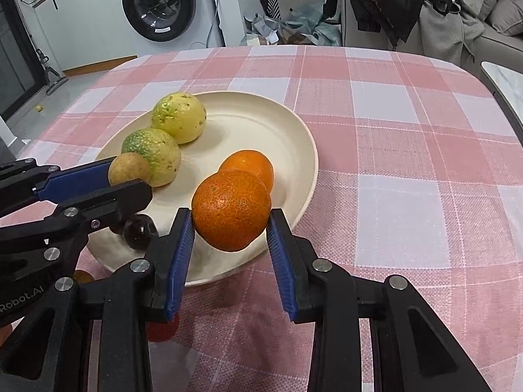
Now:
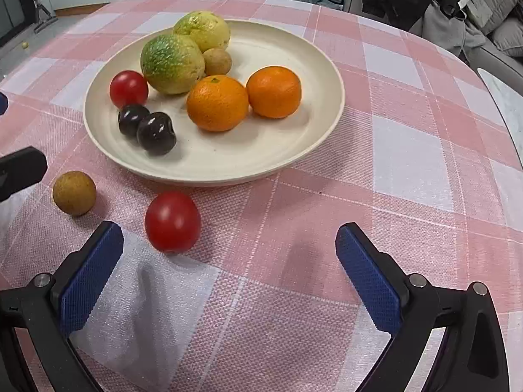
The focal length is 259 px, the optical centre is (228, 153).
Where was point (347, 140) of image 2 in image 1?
[329, 212]
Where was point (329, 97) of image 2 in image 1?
[306, 170]
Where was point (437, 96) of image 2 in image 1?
[434, 126]
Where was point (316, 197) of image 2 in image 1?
hidden
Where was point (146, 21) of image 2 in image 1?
[136, 96]
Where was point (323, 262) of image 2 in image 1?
[295, 345]
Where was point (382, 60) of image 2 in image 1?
[371, 99]
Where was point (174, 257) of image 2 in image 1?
[163, 342]
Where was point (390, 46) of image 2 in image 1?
[381, 76]
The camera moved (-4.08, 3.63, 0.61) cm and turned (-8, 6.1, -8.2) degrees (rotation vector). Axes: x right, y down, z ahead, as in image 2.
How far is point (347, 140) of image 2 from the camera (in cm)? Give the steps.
Match in image 1: (329, 212)
Lens distortion: too large to triangulate
Depth by eye ≈ 17.9 cm
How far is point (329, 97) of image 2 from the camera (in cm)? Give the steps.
Match in image 1: (306, 170)
Lens distortion: too large to triangulate
Depth by eye ≈ 18.7 cm
